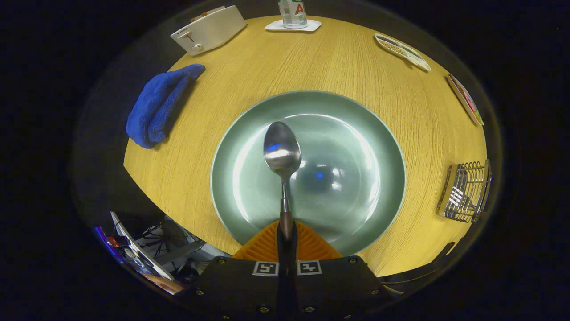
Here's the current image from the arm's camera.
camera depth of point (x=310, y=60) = 6.9 inches
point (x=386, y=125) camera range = 4.6 inches
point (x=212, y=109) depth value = 7.1 inches
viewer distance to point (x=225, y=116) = 6.9 inches
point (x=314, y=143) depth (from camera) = 5.8 inches
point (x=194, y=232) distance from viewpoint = 6.3 inches
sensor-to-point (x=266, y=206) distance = 5.8 inches
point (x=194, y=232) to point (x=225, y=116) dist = 8.2 inches
